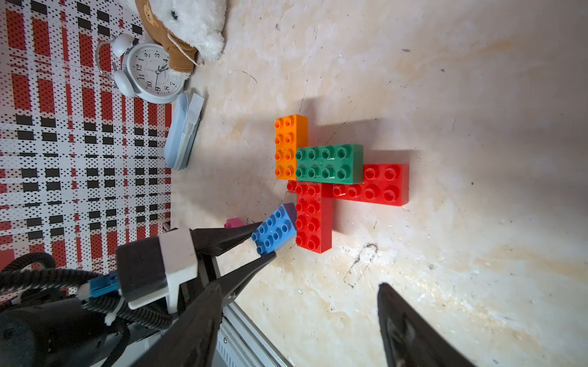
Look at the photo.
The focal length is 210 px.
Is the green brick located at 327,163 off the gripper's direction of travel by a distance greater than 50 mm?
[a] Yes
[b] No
b
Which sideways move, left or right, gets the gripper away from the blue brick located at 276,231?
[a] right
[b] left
a
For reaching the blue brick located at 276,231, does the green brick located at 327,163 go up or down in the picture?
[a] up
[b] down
b
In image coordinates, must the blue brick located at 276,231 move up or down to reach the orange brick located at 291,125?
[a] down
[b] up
b
